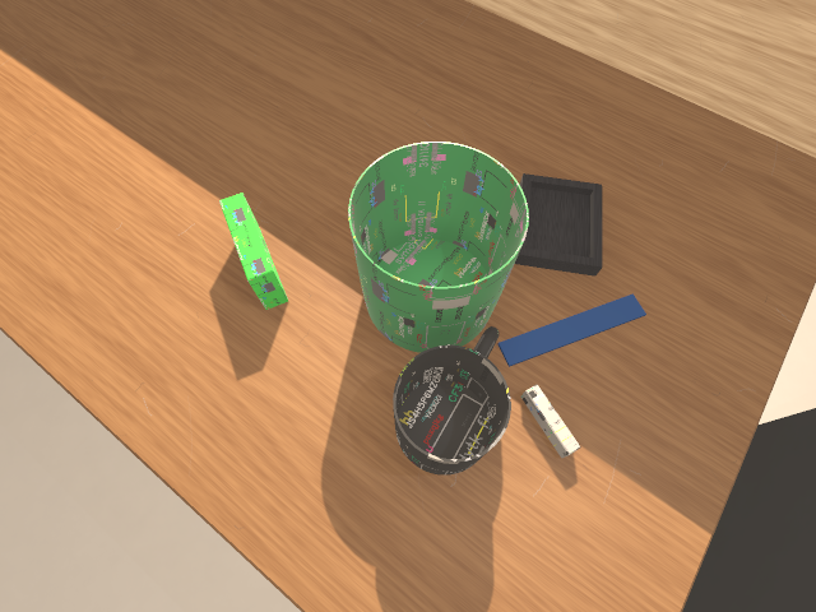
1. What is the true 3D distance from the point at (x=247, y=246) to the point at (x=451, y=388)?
~7.4 inches.
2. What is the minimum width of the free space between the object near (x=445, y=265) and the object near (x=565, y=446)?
~2.2 inches.
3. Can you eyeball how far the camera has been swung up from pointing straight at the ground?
~25°.
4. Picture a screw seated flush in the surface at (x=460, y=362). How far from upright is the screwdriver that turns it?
~90°.
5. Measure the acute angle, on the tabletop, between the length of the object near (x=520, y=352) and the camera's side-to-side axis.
~21°.
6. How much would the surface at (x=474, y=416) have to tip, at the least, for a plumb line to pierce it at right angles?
~0°.
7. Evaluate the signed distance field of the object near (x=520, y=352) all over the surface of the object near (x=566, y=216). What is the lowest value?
~1.1 inches.
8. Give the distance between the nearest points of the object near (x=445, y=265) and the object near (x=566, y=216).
~0.9 inches.
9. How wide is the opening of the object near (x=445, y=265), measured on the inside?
~4.3 inches.
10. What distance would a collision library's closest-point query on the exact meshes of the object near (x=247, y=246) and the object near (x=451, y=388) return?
~5.0 inches.
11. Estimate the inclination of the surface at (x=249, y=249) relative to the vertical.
~90°.
